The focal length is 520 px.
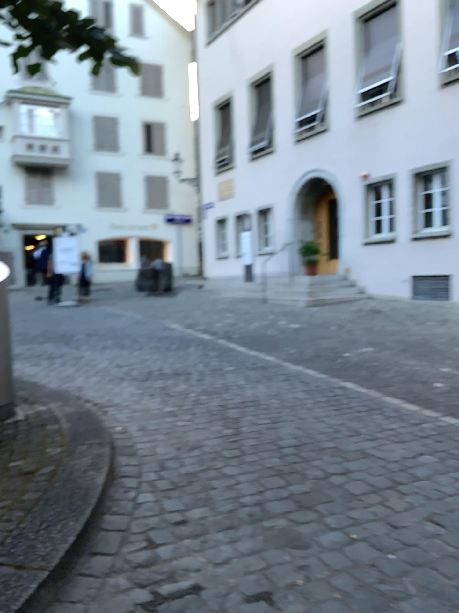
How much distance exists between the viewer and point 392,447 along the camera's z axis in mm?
3637

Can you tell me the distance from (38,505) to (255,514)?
3.40ft

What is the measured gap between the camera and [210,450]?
11.3 feet

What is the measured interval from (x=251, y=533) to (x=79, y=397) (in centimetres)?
232

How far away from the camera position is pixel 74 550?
6.98ft

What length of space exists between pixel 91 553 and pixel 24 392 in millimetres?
2387

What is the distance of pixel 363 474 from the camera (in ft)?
10.3

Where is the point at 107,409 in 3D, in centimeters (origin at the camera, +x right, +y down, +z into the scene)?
(-95, 86, 410)

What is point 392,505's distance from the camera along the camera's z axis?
2.74 m

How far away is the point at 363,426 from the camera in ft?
13.4

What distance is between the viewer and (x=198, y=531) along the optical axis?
240 centimetres

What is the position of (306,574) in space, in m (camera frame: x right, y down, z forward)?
(0.31, 1.11, 2.10)

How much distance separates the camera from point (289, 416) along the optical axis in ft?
14.0

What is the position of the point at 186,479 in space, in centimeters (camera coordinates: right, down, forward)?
(-24, 102, 296)

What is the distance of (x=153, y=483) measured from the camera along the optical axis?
113 inches
